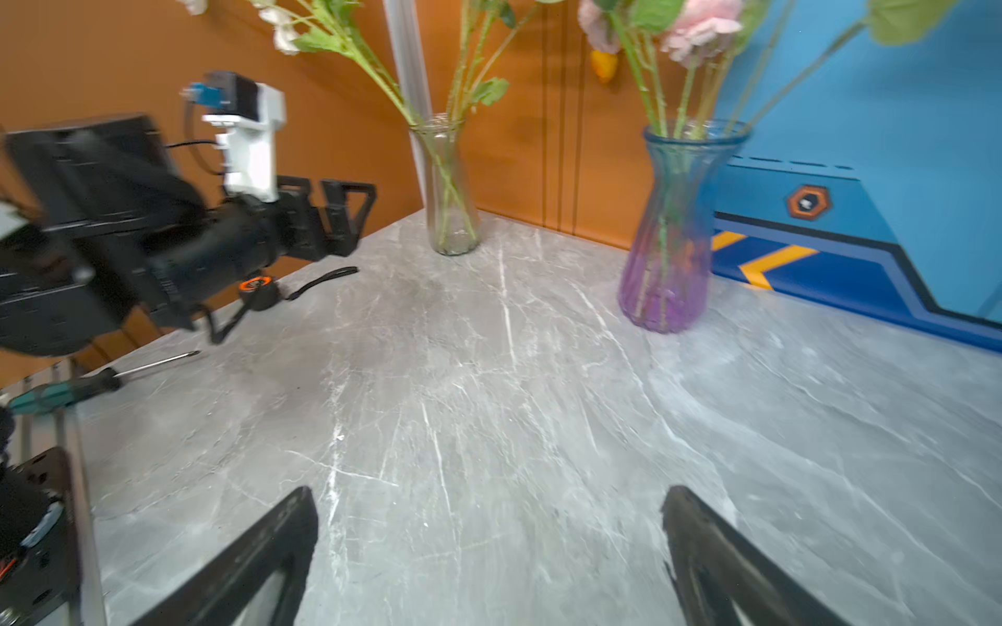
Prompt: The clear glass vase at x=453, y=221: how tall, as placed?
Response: approx. 20.5cm

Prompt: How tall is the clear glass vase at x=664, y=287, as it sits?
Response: approx. 21.5cm

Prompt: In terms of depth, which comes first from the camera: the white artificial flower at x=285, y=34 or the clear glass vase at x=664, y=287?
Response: the clear glass vase

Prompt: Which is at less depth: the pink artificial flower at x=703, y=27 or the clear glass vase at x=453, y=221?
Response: the pink artificial flower

